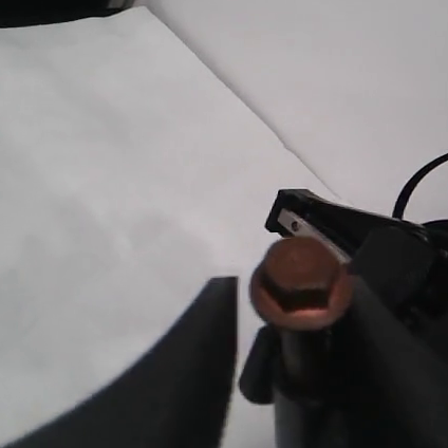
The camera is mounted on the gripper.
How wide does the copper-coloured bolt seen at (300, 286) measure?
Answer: 1.7 cm
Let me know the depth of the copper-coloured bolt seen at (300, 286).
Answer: The copper-coloured bolt seen at (300, 286) sits about 9.3 cm away.
